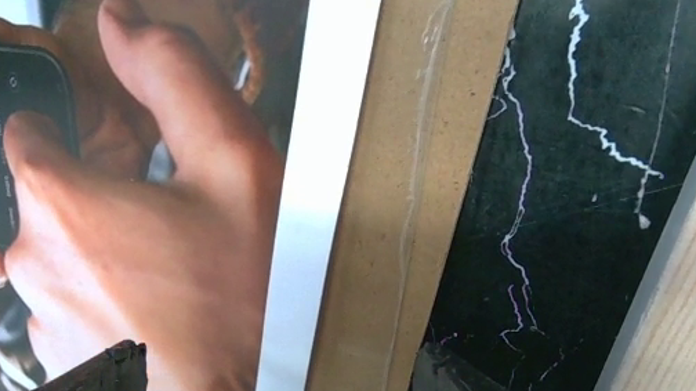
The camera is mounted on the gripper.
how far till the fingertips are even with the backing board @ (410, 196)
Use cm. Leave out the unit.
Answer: 1.9
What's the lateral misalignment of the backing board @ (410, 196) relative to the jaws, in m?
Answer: right: 0.032
